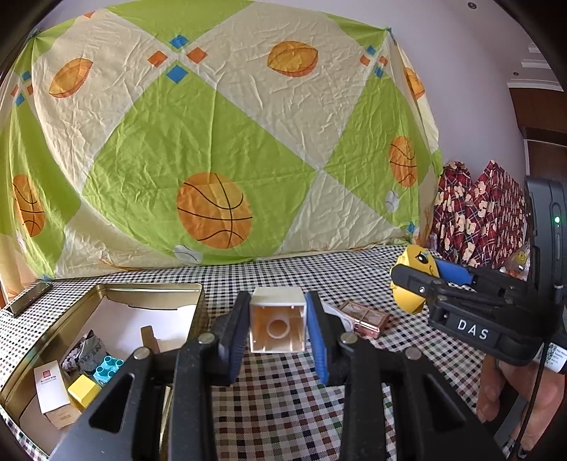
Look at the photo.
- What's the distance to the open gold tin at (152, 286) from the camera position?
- 28.1 cm
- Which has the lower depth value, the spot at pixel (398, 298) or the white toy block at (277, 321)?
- The white toy block at (277, 321)
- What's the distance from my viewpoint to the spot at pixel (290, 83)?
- 39.8 cm
